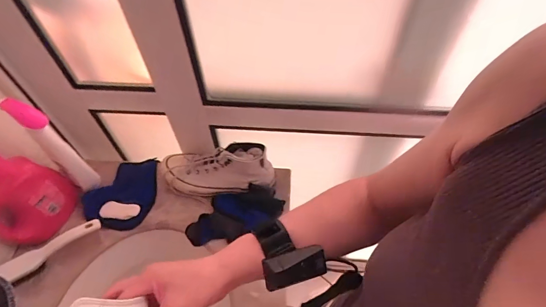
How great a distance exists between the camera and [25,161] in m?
0.608

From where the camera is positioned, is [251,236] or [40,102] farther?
[40,102]

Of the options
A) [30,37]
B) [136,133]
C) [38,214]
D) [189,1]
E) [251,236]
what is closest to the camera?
[251,236]

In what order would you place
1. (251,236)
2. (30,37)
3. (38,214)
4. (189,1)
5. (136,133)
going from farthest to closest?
(136,133) → (38,214) → (30,37) → (189,1) → (251,236)

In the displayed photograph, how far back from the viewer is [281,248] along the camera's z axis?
1.246ft

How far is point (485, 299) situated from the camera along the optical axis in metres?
0.198

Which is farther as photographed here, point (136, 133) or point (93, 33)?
point (136, 133)

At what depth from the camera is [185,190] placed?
72.2 centimetres

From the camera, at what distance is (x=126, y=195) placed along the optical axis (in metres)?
0.718

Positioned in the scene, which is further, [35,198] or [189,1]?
[35,198]

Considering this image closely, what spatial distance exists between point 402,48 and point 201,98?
37.4 cm

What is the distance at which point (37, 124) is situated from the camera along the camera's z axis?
0.571 m

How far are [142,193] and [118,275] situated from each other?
17.2cm

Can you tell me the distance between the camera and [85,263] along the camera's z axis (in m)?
0.664

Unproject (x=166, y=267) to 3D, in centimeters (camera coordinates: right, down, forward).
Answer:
(-11.7, 12.5, 35.6)

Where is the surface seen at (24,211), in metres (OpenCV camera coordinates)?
(-0.477, 0.112, 0.625)

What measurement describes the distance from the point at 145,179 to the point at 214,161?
184mm

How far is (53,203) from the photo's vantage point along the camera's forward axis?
0.664 metres

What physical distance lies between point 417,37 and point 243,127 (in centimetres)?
36.6

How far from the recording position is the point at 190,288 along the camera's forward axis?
346mm

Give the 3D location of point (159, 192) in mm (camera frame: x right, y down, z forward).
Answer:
(-254, 87, 732)

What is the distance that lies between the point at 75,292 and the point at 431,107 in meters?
0.778

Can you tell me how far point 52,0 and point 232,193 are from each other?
1.574ft
